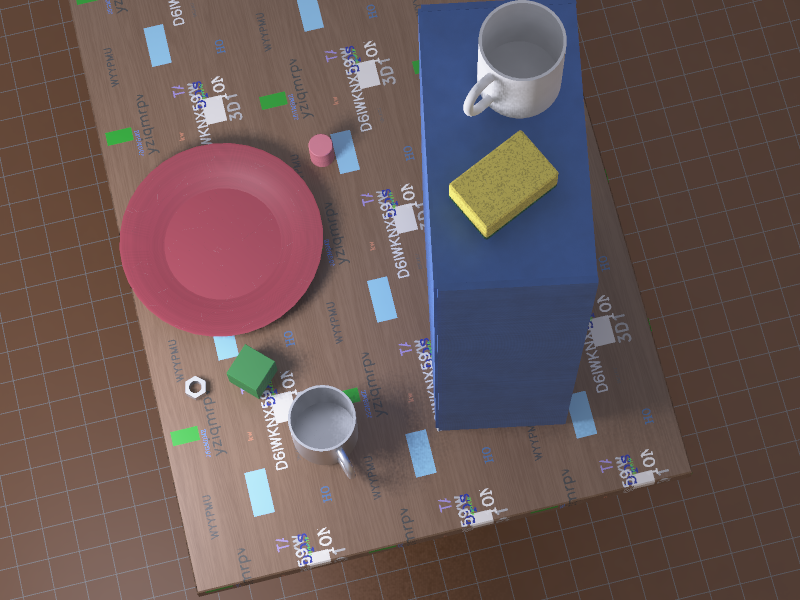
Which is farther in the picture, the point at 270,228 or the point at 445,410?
the point at 270,228

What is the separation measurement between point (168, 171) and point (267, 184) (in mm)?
132

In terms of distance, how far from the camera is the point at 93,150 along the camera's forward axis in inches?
138.30

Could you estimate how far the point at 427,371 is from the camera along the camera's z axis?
2774 millimetres

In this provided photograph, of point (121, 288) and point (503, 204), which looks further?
point (121, 288)

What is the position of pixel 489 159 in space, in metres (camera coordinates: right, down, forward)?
(0.090, -0.141, 2.163)

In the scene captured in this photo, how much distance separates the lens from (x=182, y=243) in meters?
2.826

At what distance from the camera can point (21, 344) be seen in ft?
11.223

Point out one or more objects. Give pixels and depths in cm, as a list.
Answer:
- cube (252, 371): 273.2 cm
- plate (221, 239): 282.7 cm

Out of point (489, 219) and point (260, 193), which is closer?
point (489, 219)

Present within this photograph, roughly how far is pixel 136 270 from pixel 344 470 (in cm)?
38.3

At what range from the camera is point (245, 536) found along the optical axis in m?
2.717

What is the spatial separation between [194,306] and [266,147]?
0.789 ft

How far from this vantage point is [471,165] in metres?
2.200

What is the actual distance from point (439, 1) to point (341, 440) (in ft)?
2.049

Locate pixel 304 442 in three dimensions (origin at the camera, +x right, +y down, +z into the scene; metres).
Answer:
(-0.122, 0.182, 2.746)

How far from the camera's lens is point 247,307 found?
2793 millimetres

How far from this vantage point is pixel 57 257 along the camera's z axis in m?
3.461
